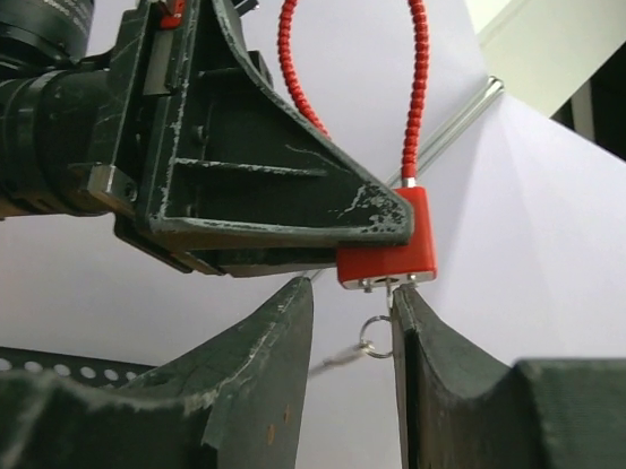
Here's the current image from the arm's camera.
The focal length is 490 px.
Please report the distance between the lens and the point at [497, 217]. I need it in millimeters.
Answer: 887 millimeters.
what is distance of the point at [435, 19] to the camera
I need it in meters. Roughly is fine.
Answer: 0.82 meters.
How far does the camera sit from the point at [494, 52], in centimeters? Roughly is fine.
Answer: 129 centimeters.
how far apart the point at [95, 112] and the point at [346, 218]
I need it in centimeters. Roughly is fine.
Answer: 10 centimeters.
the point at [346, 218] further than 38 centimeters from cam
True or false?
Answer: False.
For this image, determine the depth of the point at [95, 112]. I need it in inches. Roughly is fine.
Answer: 7 inches.
